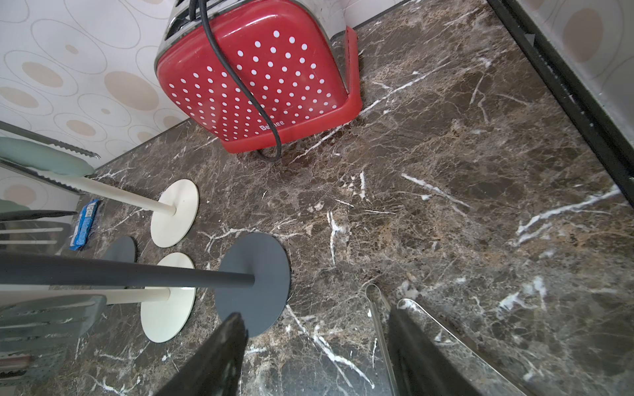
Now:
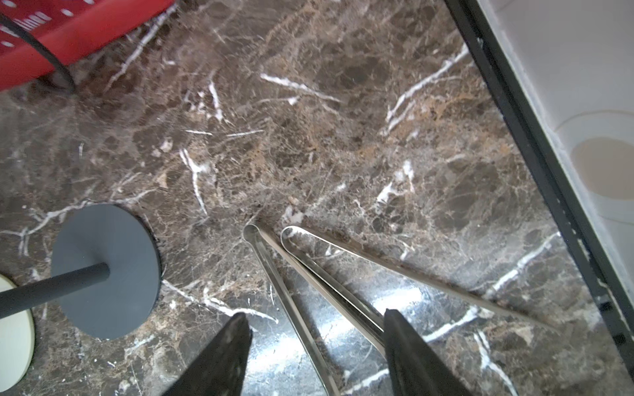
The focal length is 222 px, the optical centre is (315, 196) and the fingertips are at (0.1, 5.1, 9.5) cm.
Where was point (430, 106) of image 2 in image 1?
[570, 232]
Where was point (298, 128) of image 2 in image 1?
[426, 219]
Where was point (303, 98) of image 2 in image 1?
[435, 197]
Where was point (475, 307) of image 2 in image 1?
out of view
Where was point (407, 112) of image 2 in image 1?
[541, 231]
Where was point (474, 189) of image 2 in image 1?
[631, 334]
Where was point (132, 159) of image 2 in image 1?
[293, 209]
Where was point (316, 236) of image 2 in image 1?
[432, 318]
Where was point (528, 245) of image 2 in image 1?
out of view
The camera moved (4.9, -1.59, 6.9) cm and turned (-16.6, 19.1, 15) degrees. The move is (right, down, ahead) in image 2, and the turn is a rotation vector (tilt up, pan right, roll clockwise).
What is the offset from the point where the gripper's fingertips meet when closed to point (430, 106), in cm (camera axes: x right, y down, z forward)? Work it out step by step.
Same point in image 1: (570, 232)
Lens distortion: small, but non-square pixels can throw off triangulation
Depth ~ 20.2 cm
Right of the camera ~ 10.5 cm
Down from the camera ~ -7.7 cm
From the fingertips = (right, down, depth) - fingertips = (10.5, -7.7, 20.2) - (0.1, 5.1, 9.5) = (10.4, -12.8, 10.7) cm
Between the fingers? no
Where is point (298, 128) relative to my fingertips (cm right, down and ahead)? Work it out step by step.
Same point in image 1: (426, 219)
Lens distortion: small
Without the rotation = (426, 219) rotated by (16.6, -19.1, -15) degrees = (340, 137)
Disparity in x = 340 - 298 = 42 px
Pixels from centre = 340 - 315 = 25 px
Depth = (focal length * move right - pixels from centre * move ahead) / disparity = (222 * 4.9 - 25 * 6.9) / 42 = (1087.8 - 172.5) / 42 = 915.3 / 42 = 21.8 cm
Right of the camera ~ -1.8 cm
Down from the camera ~ -6.2 cm
From the fingertips = (right, down, depth) - fingertips = (-1.8, -6.2, 21.8) - (0.1, 5.1, 9.5) = (-1.9, -11.3, 12.3) cm
Between the fingers? no
